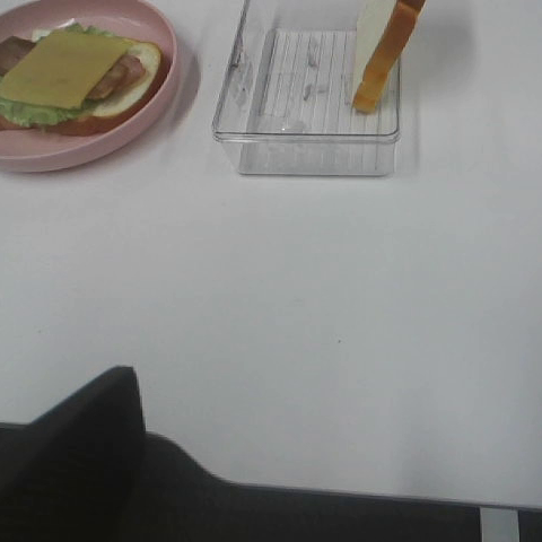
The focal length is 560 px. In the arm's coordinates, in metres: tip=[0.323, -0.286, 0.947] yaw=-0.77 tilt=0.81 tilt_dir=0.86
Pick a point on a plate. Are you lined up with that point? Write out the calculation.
Plate: at (11, 149)
Going straight down, the gripper lands at: (353, 473)
Gap right in the image ≈ -0.266 m
Gap up in the image ≈ 0.242 m
Image right, in the arm's axes = (cos(yaw), sin(yaw)) = (cos(-0.77), sin(-0.77)) = (0.718, -0.696)
Image up, in the arm's axes = (-sin(yaw), cos(yaw)) = (0.696, 0.718)
Move = gap right · image right + gap up · image up = -0.266 · (0.718, -0.696) + 0.242 · (0.696, 0.718) = (-0.023, 0.359) m
Goal = tip + move = (0.323, -0.286) + (-0.023, 0.359) = (0.300, 0.073) m
Distance to move = √((-0.023)² + 0.359²) = 0.360 m
Lined up (within 0.02 m)? 0.360 ≥ 0.02, so no
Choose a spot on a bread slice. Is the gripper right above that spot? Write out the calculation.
Bread slice: at (387, 22)
Going straight down, the gripper lands at: (353, 473)
Gap right in the image ≈ 0.028 m
Gap up in the image ≈ 0.279 m
Image right, in the arm's axes = (cos(yaw), sin(yaw)) = (cos(-0.77), sin(-0.77)) = (0.718, -0.696)
Image up, in the arm's axes = (-sin(yaw), cos(yaw)) = (0.696, 0.718)
Move = gap right · image right + gap up · image up = 0.028 · (0.718, -0.696) + 0.279 · (0.696, 0.718) = (0.214, 0.181) m
Goal = tip + move = (0.323, -0.286) + (0.214, 0.181) = (0.537, -0.105) m
Distance to move = √(0.214² + 0.181²) = 0.280 m
Lined up (within 0.02 m)? 0.280 ≥ 0.02, so no
